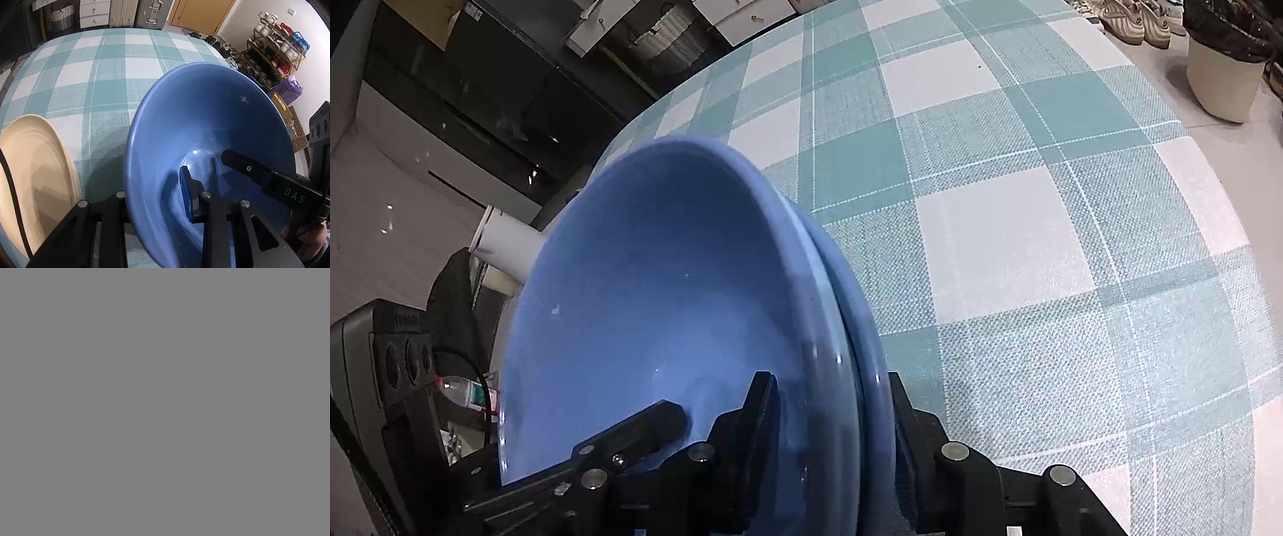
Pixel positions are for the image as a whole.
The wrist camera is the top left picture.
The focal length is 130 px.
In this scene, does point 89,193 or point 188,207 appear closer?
point 188,207

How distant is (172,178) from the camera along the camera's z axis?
126 millimetres

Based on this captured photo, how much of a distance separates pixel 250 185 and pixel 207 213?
4.25 inches

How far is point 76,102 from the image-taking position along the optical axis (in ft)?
0.580

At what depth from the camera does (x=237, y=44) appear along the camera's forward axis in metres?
1.501

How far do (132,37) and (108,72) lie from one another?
18.6 cm

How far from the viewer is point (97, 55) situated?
0.237m

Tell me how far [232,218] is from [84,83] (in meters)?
0.277

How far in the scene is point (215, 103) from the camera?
0.133m

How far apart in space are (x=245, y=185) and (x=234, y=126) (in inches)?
3.10

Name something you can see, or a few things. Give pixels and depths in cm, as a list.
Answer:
- blue bowls (207, 126): 14.7 cm

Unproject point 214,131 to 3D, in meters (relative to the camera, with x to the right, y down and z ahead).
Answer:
(0.060, -0.003, 0.151)

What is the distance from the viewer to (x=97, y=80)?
0.206 metres

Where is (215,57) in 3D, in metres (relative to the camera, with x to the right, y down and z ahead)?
(0.175, -0.268, 0.376)

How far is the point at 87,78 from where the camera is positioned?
0.204m

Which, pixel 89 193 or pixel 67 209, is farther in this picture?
pixel 89 193

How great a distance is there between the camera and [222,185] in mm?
147

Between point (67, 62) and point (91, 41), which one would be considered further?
point (91, 41)
